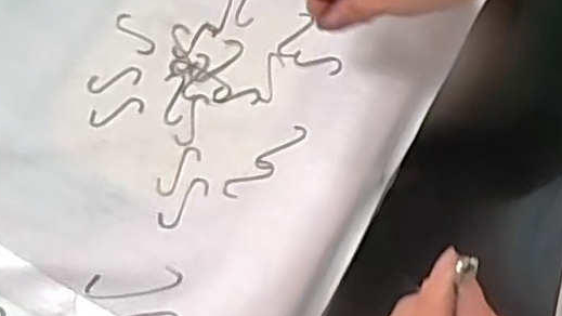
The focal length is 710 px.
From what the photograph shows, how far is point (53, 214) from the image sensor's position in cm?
51.1

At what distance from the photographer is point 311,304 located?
0.47 metres

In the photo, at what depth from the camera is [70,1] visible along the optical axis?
0.54m

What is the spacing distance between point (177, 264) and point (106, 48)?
16.4 cm

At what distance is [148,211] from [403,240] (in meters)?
0.80

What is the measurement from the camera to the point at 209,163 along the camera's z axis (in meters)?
0.50

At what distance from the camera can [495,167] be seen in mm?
1225

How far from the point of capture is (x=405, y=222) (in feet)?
4.08

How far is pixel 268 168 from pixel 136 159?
0.295 feet

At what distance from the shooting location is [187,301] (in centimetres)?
48.2

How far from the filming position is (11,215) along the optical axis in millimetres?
515

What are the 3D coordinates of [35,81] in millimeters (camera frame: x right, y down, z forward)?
(-171, -55, 532)

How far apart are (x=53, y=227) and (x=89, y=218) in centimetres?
2.4

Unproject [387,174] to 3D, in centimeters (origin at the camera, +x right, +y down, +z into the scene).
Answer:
(7.4, 1.2, 49.4)

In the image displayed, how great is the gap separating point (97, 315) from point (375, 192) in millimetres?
195

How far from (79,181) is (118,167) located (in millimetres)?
27

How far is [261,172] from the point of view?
49.7 cm

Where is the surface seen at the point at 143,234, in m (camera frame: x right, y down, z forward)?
(-0.089, 0.049, 0.499)
